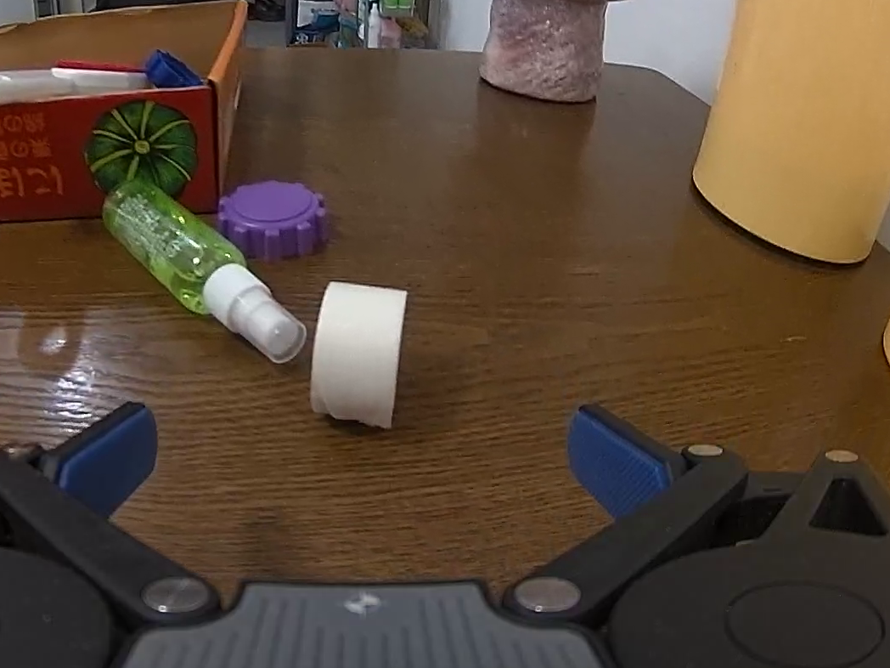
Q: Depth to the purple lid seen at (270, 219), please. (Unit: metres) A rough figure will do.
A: It's about 0.29 metres away.
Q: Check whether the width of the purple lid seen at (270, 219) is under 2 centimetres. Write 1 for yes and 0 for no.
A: 0
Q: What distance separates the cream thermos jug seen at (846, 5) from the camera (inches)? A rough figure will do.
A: Maybe 10 inches.
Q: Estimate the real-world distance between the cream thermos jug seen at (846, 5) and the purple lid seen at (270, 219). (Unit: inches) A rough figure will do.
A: Looks like 13 inches.
